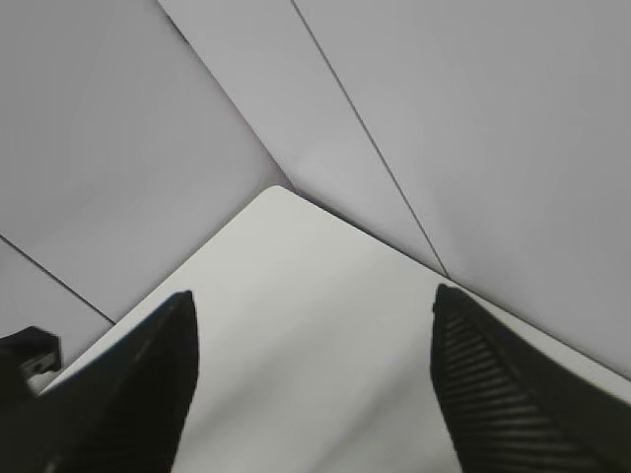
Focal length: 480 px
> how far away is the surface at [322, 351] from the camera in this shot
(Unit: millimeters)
~499 millimeters
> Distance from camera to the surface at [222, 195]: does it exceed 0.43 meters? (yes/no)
Yes
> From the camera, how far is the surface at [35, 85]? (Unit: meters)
~0.634 meters
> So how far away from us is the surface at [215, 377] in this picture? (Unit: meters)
~0.560 meters
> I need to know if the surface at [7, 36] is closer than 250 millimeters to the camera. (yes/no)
No
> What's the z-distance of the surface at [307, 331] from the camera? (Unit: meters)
~0.533 meters
